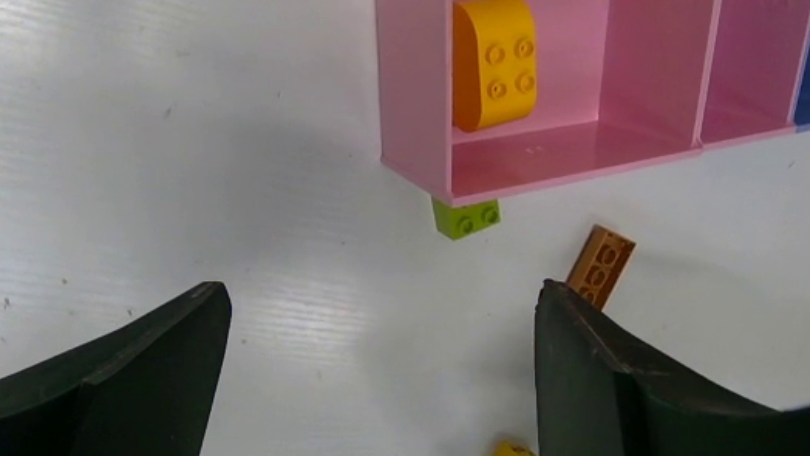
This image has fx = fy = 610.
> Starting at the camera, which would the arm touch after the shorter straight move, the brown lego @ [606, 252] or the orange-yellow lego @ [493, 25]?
the orange-yellow lego
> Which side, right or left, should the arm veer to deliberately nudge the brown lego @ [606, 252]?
right
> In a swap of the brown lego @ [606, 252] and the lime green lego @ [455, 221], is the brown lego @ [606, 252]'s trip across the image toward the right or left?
left
